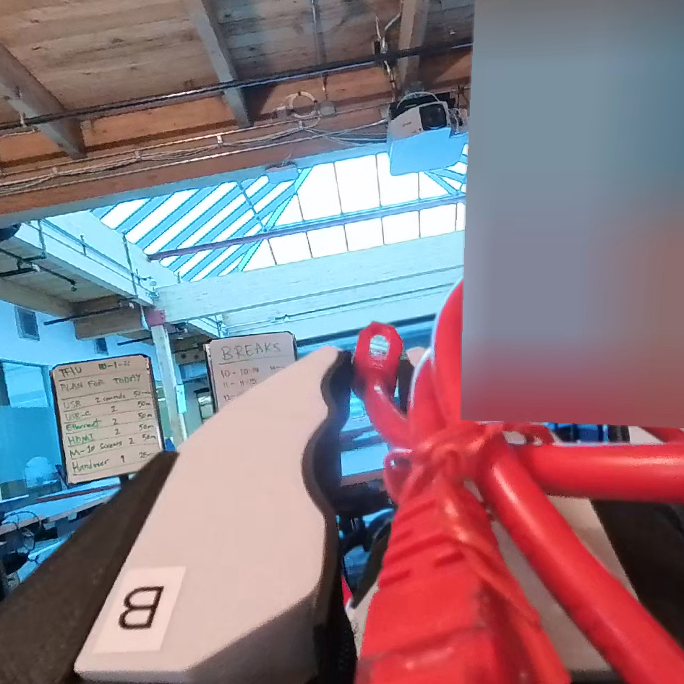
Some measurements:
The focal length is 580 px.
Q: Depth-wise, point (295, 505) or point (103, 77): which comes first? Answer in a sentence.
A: Between point (295, 505) and point (103, 77), the one more in the foreground is point (295, 505).
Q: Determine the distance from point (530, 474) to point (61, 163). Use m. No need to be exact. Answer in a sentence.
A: Measured in 3D, the distance from point (530, 474) to point (61, 163) is 5.2 metres.
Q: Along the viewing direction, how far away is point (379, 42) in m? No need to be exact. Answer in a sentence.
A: In camera coordinates, point (379, 42) has a depth of 4.2 metres.
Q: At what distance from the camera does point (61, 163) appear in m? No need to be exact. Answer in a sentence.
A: Point (61, 163) appears at a camera distance of 4.6 metres.
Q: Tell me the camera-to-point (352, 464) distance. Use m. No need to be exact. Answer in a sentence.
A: Point (352, 464) has a depth from the camera of 2.2 metres.
